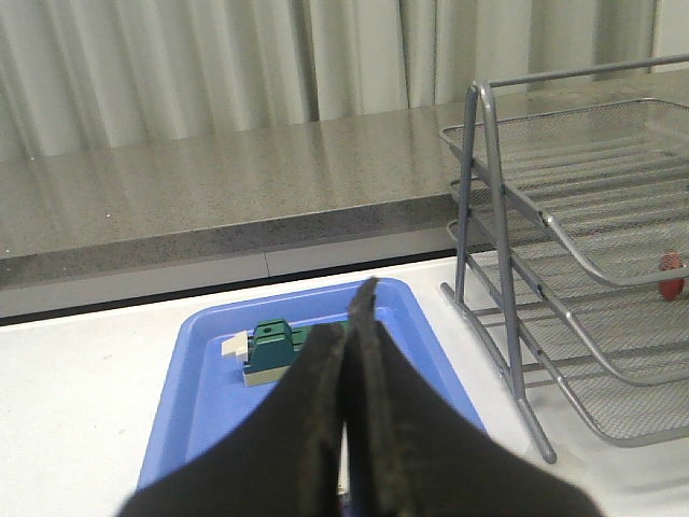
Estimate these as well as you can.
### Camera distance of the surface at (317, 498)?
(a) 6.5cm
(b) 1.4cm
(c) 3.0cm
a

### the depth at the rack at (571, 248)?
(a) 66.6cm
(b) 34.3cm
b

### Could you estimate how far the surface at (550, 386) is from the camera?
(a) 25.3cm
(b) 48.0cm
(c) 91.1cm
b

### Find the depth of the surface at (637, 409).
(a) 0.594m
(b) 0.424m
b

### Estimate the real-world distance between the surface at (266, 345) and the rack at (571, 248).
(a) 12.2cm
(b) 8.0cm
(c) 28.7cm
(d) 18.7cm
c

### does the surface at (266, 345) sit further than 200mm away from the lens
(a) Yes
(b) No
a

